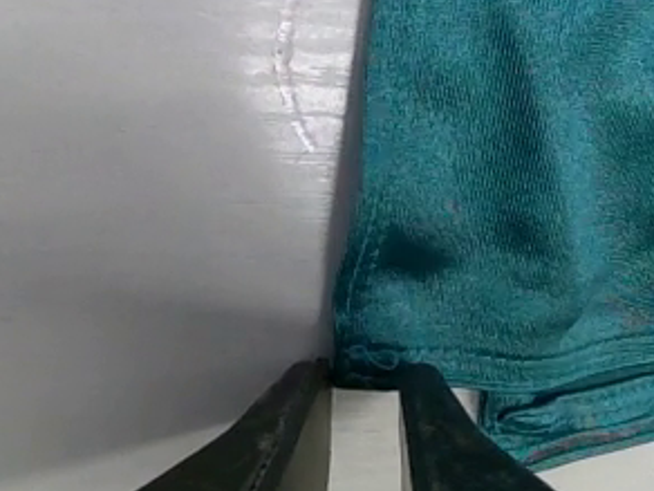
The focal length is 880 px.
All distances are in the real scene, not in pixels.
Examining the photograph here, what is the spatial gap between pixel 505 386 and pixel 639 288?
3.2cm

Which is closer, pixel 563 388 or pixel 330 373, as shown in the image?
pixel 330 373

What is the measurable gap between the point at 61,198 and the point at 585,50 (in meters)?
0.08

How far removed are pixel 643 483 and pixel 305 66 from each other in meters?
0.13

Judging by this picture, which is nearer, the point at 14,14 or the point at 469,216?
the point at 14,14

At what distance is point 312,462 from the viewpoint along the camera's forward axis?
11.7cm

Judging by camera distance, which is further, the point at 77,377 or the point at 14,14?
the point at 77,377

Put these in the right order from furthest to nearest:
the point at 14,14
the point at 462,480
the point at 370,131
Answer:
the point at 370,131, the point at 14,14, the point at 462,480

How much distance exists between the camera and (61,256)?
12.6cm

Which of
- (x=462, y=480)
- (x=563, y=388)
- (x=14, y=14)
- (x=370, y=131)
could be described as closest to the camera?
(x=462, y=480)

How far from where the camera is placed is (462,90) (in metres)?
0.13

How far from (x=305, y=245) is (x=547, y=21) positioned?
5.1 centimetres

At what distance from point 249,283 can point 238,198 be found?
0.049 ft

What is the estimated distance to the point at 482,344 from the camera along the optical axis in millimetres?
158

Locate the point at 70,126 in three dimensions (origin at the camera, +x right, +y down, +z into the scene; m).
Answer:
(-0.033, -0.015, 0.118)

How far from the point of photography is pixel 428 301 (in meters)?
0.15

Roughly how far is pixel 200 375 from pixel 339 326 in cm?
2.4

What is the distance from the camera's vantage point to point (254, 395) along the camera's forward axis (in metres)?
0.15

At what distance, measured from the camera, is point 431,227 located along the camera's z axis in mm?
143

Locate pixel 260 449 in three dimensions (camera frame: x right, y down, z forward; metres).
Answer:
(-0.007, 0.023, 0.101)

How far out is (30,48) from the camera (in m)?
0.11

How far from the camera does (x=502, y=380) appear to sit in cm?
16.3

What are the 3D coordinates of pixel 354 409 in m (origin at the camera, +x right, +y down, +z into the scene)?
(0.005, 0.030, 0.157)
